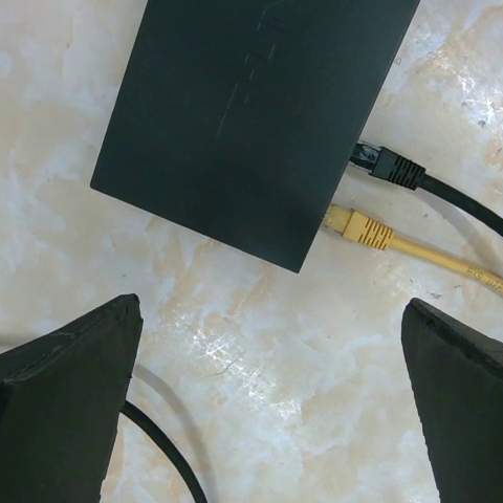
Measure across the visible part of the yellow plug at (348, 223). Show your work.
Real span ≈ 3.2 cm
Opposite edges: (326, 214), (390, 241)
Span in pixels = √((390 - 326)² + (241 - 214)²) = 69 px
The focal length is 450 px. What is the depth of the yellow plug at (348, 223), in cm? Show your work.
Distance = focal length × real span / span in pixels = 450 × 3.2 / 69 = 20.9 cm
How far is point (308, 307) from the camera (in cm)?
23.0
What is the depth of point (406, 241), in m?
0.21
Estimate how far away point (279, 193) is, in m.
0.19
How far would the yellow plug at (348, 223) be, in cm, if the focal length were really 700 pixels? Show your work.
Distance = focal length × real span / span in pixels = 700 × 3.2 / 69 = 32.5 cm
